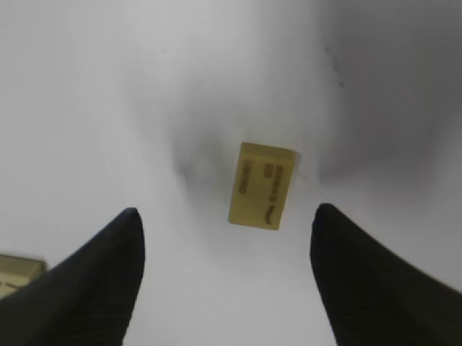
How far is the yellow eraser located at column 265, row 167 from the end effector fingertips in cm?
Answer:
2.8
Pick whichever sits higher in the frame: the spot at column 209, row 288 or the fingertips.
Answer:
the fingertips
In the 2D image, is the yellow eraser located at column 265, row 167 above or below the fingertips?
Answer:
above
